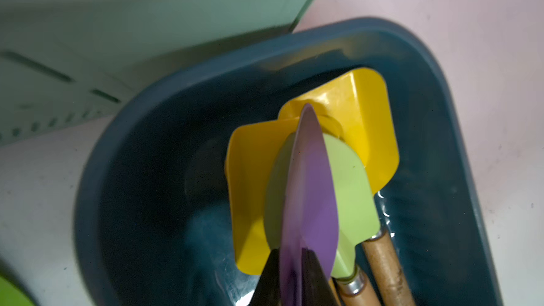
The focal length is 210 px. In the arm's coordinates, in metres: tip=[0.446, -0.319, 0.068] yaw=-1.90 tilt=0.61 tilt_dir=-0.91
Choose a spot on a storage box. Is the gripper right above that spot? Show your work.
Storage box: at (90, 187)
Spot straight below the gripper: (264, 225)
Offset right in the picture: about -0.066 m
Offset up in the picture: about 0.039 m
Picture right, in the arm's axes = (cos(yaw), sin(yaw)) = (cos(-1.90), sin(-1.90)) = (-0.323, -0.946)
Picture up, in the arm's axes = (-sin(yaw), cos(yaw)) = (0.946, -0.323)
Move = offset right * picture right + offset up * picture up = -0.066 * (-0.323, -0.946) + 0.039 * (0.946, -0.323) = (0.058, 0.050) m
Target = tip + move = (0.446, -0.319) + (0.058, 0.050) = (0.504, -0.269) m
Length of the move = sqrt(0.058^2 + 0.050^2) = 0.077 m
Lined up (within 0.02 m)? 0.077 >= 0.02, so no
